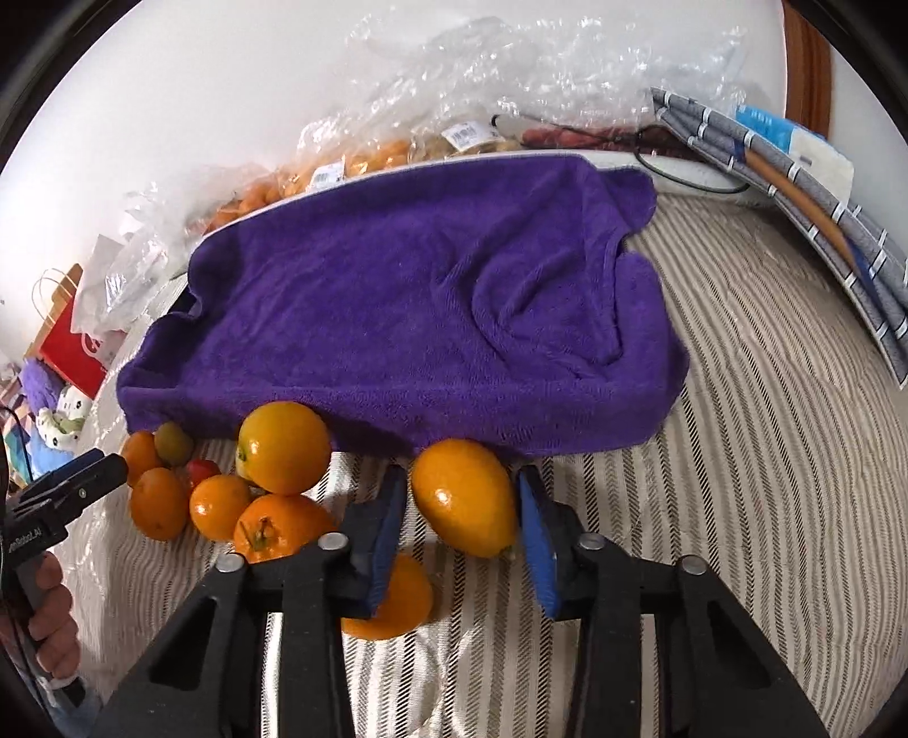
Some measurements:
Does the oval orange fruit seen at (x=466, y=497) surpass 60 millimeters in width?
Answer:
no
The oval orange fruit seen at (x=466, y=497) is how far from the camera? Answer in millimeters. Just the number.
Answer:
99
